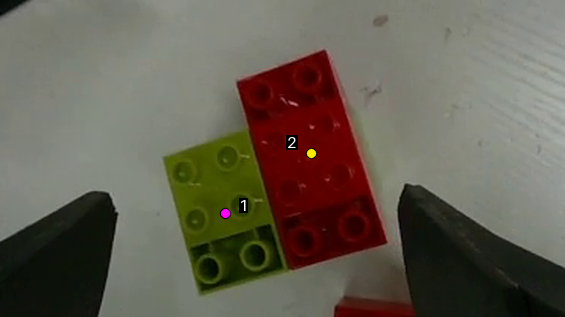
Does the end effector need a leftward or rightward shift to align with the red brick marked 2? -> right
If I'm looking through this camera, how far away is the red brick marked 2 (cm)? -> 18.6 centimetres
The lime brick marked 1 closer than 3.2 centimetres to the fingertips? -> no
